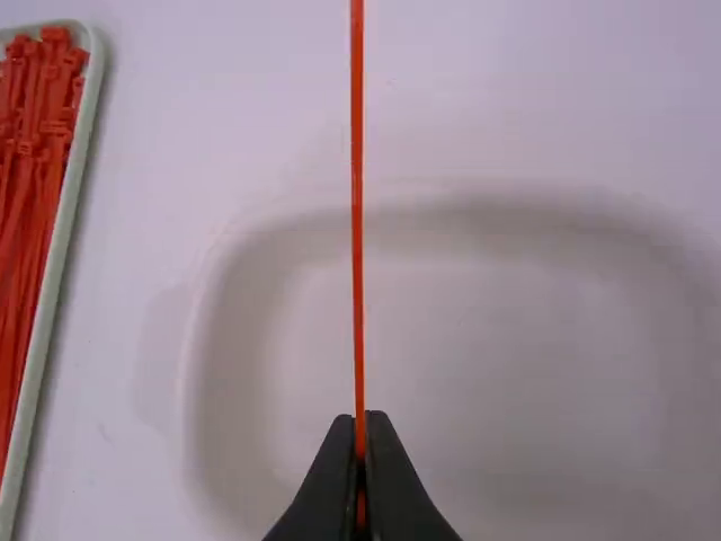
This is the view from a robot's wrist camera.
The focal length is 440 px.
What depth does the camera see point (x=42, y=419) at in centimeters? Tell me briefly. Somewhere near 24.2 centimeters.
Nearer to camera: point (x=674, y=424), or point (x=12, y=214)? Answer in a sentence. Point (x=674, y=424) is closest.
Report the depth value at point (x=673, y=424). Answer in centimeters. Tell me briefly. Roughly 15.3 centimeters.
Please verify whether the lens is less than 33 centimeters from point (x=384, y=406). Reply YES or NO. YES
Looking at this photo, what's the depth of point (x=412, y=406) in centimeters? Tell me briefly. Estimated at 18.5 centimeters.
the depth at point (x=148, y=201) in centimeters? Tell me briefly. 24.9 centimeters from the camera.
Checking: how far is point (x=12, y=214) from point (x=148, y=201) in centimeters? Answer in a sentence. It comes to 8.5 centimeters.
